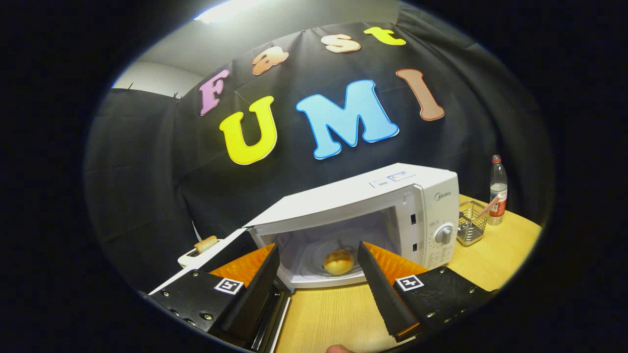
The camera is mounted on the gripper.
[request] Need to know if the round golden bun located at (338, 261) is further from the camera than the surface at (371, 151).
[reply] nope
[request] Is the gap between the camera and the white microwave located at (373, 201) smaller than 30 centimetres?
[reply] yep
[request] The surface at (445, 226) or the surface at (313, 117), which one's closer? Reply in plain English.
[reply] The surface at (445, 226) is closer.
